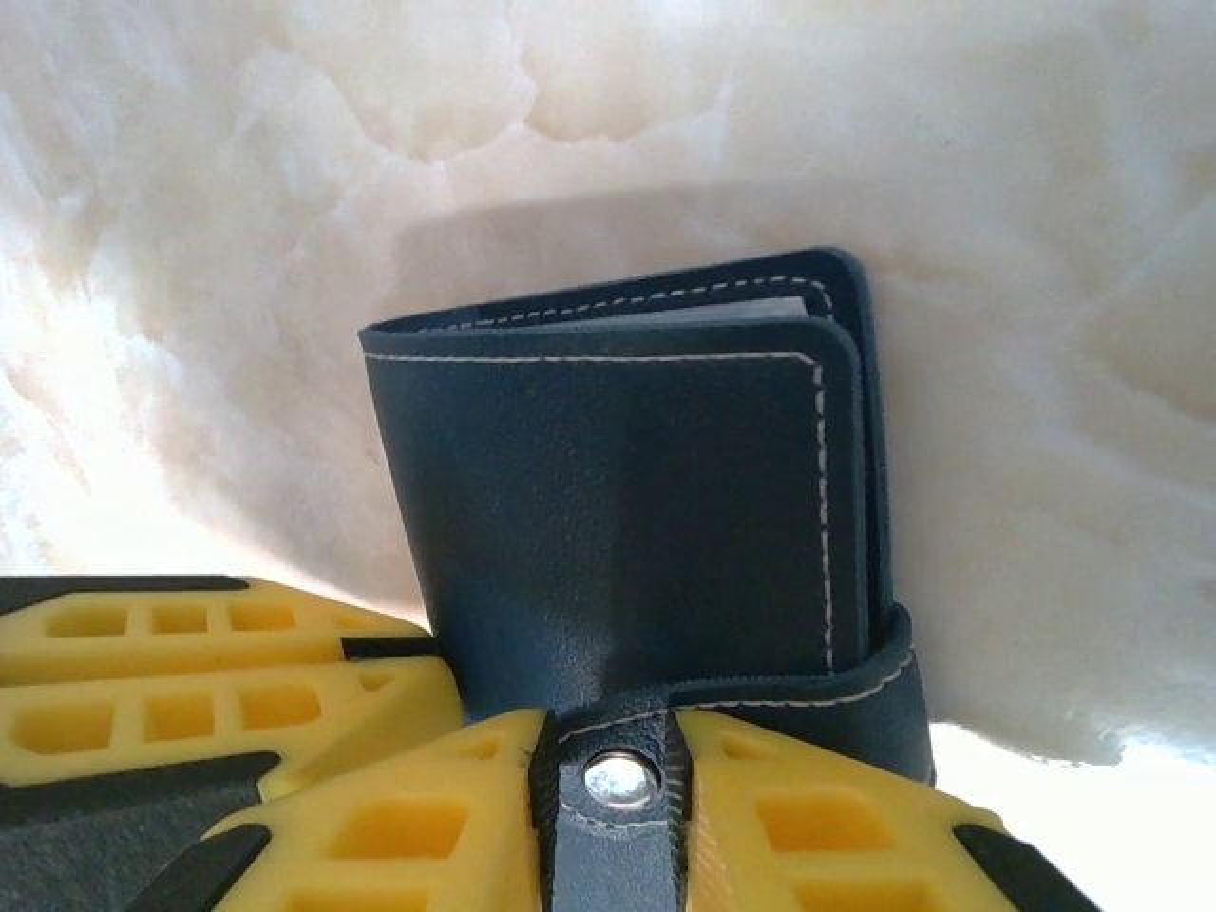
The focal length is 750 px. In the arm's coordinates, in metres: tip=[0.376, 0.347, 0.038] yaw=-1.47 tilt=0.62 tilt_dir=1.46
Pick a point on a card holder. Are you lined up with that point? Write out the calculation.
Card holder: pixel (608, 515)
Spot straight below the gripper: (613, 746)
Error right in the image: about -0.004 m
Error up in the image: about 0.028 m
Image right, in the arm's axes = (cos(yaw), sin(yaw)) = (cos(-1.47), sin(-1.47)) = (0.101, -0.995)
Image up, in the arm's axes = (-sin(yaw), cos(yaw)) = (0.995, 0.101)
Move = error right * image right + error up * image up = -0.004 * (0.101, -0.995) + 0.028 * (0.995, 0.101) = (0.027, 0.007) m
New position = tip + move = (0.376, 0.347) + (0.027, 0.007) = (0.403, 0.354) m
Length of the move = sqrt(0.027^2 + 0.007^2) = 0.028 m
Lined up (within 0.02 m)? 0.028 >= 0.02, so no
